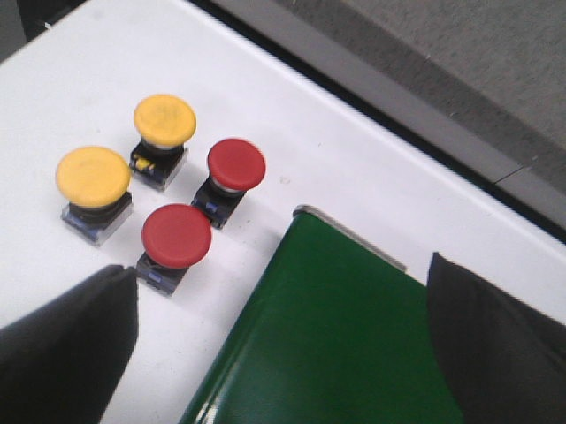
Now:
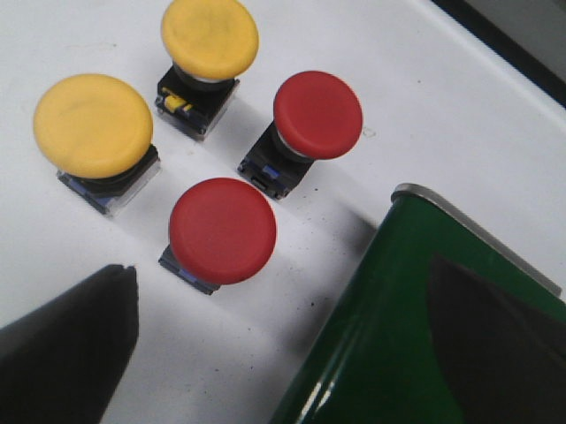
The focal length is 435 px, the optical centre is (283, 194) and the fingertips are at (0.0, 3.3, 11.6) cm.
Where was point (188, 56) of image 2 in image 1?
[151, 133]
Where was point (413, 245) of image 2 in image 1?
[304, 242]
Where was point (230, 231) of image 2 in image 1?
[182, 234]
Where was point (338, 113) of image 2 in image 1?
[249, 161]
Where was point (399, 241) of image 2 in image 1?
[295, 241]
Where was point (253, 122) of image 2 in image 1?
[199, 177]
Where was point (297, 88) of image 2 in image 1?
[221, 148]
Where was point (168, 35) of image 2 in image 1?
[138, 122]
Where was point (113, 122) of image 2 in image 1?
[106, 172]
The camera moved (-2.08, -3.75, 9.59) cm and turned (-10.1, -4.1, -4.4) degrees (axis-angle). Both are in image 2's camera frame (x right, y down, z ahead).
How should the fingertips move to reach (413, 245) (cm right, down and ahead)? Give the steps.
Match in image 1: (304, 242)
Lens distortion: small
Corrected for the turn = (304, 242) rotated by (10.1, 4.1, 4.4) degrees = (334, 168)
Disparity in x = 334 − 413 = -79 px
Pixels from centre = 334 − 283 = 51 px
Depth = (focal length × move right − pixels from centre × move ahead) / disparity = (435 × (-2.08) − 51 × 9.59) / (-79) = (-904.8 − 489.09) / (-79) = -1393.89 / (-79) = 17.6 cm
Right of the camera = (x − centre x) × depth / focal length = (413 − 283) × 17.6 / 435 = 5.3 cm
Down from the camera = (y − centre y) × depth / focal length = (245 − 194) × 17.6 / 435 = 2.1 cm
Offset = (right, down, depth) − fingertips = (5.3, 2.1, 17.6) − (0.0, 3.3, 11.6) = (5.3, -1.2, 6.0) cm
Between the fingers? no
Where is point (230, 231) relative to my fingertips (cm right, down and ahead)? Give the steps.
Match in image 1: (182, 234)
Lens distortion: small
Corrected for the turn = (182, 234) rotated by (10.1, 4.1, 4.4) degrees = (215, 151)
Disparity in y = 151 − 231 = -80 px
Pixels from centre = 151 − 194 = -43 px
Depth = (focal length × move down − pixels from centre × move ahead) / disparity = (435 × (-3.75) − (-43) × 9.59) / (-80) = (-1631.25 − (-412.37)) / (-80) = -1218.88 / (-80) = 15.2 cm
Right of the camera = (x − centre x) × depth / focal length = (230 − 283) × 15.2 / 435 = -1.9 cm
Down from the camera = (y − centre y) × depth / focal length = (231 − 194) × 15.2 / 435 = 1.3 cm
Offset = (right, down, depth) − fingertips = (-1.9, 1.3, 15.2) − (0.0, 3.3, 11.6) = (-1.9, -2.0, 3.6) cm
Between the fingers? no
